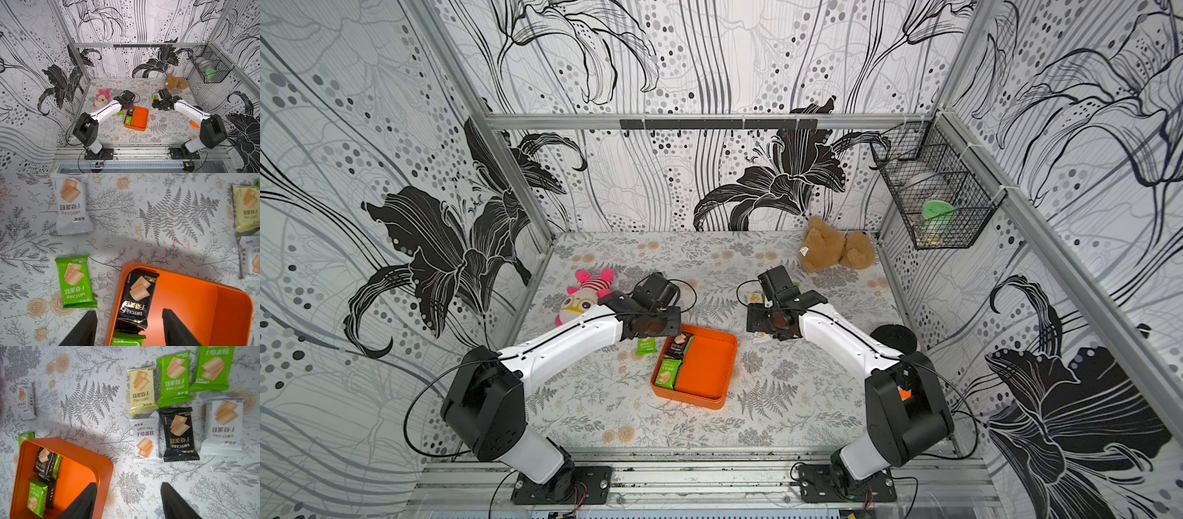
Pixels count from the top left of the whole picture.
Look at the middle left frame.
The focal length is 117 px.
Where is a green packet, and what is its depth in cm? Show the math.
Pixel: (125, 343)
Opposite edges: (111, 341), (141, 345)
Size in the image = √((141 - 111)² + (345 - 341)²) = 30 px
Physical size ≈ 4.4 cm
Distance = focal length × physical size / size in the image = 117 × 4.4 / 30 = 17.2 cm
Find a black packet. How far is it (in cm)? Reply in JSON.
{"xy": [139, 296], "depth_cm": 16.9}
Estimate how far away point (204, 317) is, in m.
0.21
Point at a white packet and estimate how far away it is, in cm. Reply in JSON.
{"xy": [72, 203], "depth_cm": 17.9}
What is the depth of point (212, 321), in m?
0.21
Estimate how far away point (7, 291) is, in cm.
18.0
